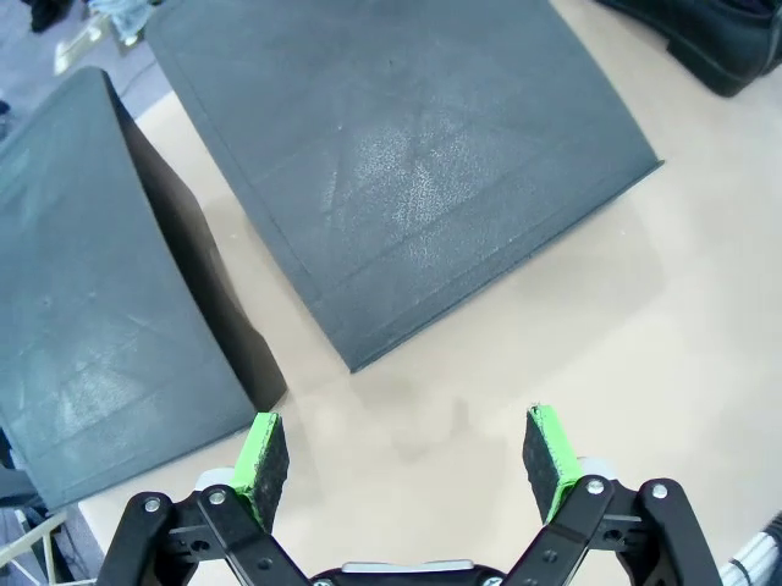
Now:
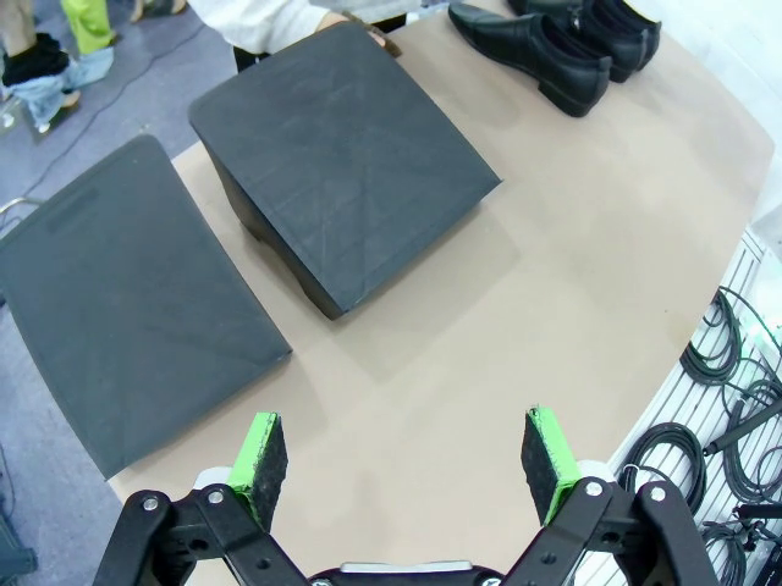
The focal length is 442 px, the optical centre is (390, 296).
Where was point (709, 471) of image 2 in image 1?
out of view
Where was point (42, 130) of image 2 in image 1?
[128, 42]
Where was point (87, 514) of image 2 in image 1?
hidden
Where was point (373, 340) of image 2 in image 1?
[412, 391]
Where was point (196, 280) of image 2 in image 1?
[133, 290]
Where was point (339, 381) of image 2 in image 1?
[351, 445]
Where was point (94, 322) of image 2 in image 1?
[24, 332]
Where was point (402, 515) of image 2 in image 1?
out of view
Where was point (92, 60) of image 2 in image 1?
out of view
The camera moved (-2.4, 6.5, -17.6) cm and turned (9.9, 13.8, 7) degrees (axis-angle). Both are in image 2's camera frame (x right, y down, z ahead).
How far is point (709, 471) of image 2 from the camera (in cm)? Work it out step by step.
In image 1: out of view, so can't triangulate
Depth by eye ≈ 54.9 cm
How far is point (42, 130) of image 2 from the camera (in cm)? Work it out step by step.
In image 1: (128, 42)
Lens distortion: too large to triangulate
Depth by eye ≈ 151.3 cm
